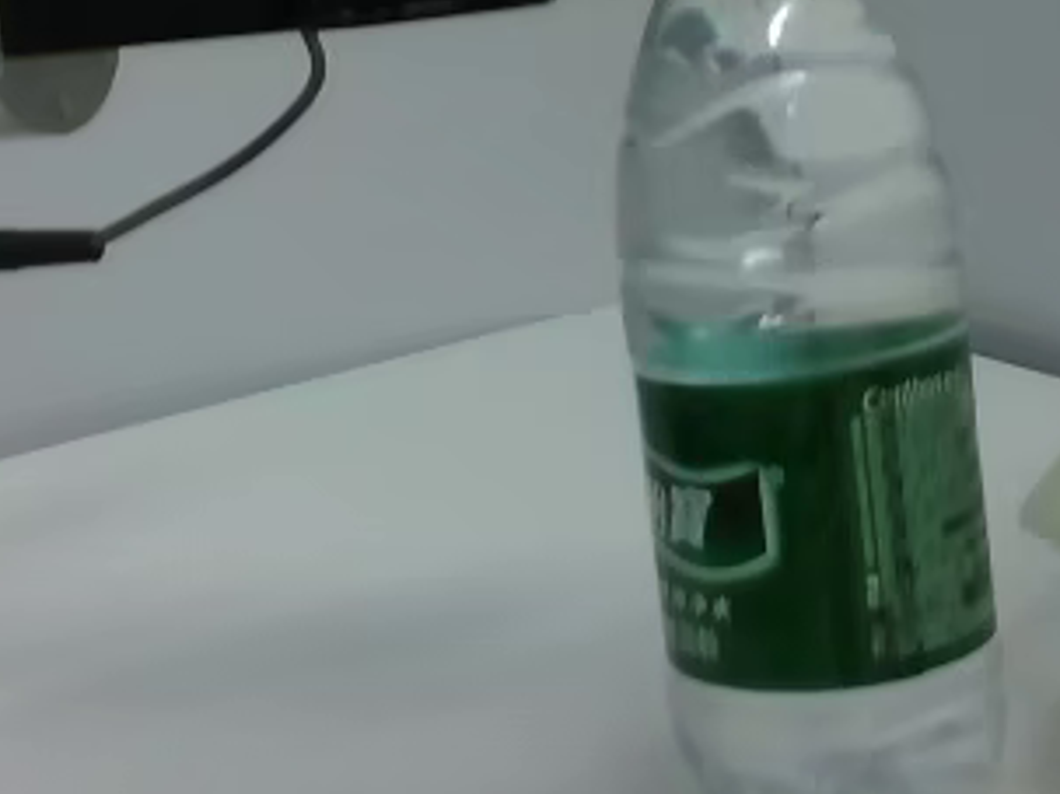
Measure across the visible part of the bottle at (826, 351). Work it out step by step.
Real span: about 5.7 cm
Edge pixels: (637, 371), (964, 338)
Span in the image = sqrt((964 - 637)^2 + (371 - 338)^2) = 329 px
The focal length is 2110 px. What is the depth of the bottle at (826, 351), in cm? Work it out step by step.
Depth = focal length * real span / span in the image = 2110 * 5.7 / 329 = 36.6 cm
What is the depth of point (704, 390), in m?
0.361
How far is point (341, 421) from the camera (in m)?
0.796
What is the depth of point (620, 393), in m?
0.786
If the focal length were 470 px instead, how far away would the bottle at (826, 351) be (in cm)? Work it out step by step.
Depth = focal length * real span / span in the image = 470 * 5.7 / 329 = 8.1 cm
